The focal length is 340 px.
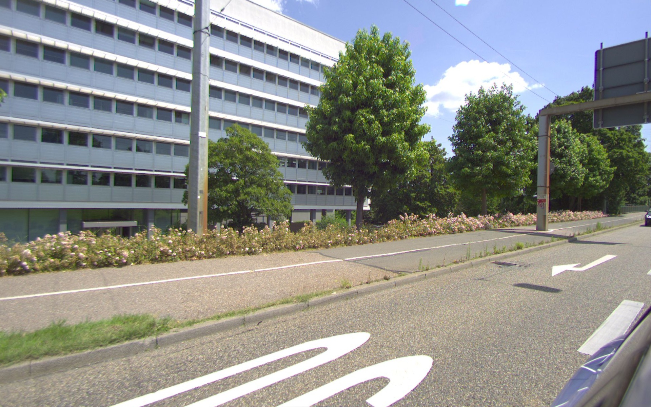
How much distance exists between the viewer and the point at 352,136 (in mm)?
10804

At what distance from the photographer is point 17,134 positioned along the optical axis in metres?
27.9

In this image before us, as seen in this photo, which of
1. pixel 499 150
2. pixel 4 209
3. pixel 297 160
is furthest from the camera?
pixel 297 160

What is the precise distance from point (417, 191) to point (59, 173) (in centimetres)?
3458

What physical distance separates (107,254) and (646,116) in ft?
66.0

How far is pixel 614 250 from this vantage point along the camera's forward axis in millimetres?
10617

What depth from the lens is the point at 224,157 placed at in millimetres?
24211

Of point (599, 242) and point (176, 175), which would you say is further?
point (176, 175)

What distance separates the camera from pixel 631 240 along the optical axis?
535 inches

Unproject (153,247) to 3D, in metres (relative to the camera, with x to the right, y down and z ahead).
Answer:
(-3.72, 1.02, 7.46)

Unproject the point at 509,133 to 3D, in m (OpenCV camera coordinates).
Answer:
(10.47, -3.55, 18.76)

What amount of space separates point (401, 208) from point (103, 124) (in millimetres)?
30750

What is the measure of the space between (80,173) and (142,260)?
3502 centimetres

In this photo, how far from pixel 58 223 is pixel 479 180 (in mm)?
35606

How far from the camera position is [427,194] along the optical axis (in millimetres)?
40721

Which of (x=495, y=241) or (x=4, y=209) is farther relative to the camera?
(x=4, y=209)

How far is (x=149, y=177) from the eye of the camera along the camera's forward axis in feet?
113

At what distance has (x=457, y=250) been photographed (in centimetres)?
935

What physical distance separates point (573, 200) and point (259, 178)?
138 feet

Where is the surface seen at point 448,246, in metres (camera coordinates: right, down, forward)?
(3.86, 1.35, 10.18)

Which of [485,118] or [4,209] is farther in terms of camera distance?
[4,209]

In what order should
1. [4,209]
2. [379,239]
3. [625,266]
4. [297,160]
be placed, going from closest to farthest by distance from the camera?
[625,266]
[379,239]
[4,209]
[297,160]

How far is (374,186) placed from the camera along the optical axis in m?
14.3
